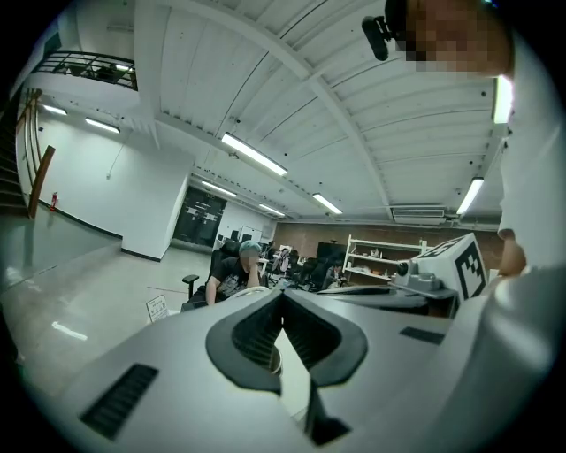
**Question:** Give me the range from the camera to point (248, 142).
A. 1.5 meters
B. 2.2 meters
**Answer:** B

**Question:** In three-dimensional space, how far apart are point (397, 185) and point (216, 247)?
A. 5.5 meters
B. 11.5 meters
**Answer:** A

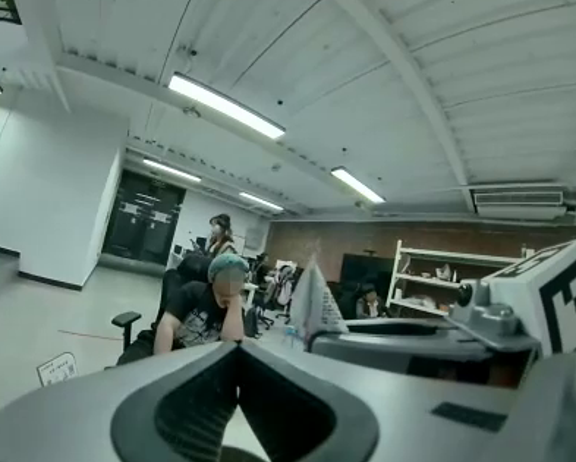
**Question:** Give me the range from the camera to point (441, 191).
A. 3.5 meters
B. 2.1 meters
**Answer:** A

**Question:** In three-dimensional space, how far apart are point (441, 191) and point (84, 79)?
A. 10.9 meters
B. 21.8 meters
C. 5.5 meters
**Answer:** C

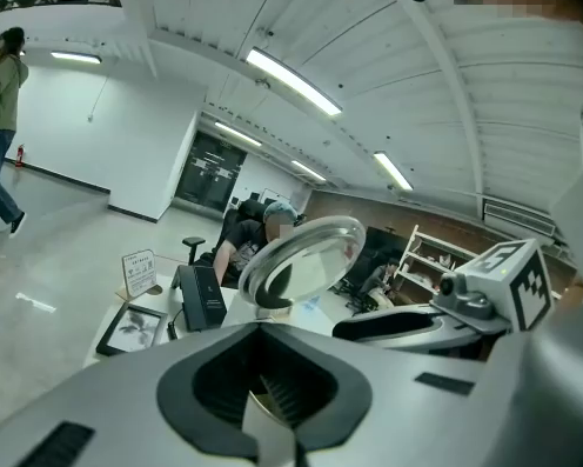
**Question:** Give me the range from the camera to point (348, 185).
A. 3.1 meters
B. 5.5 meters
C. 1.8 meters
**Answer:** B

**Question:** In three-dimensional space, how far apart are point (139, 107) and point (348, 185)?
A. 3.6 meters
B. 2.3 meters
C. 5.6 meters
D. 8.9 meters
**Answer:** C

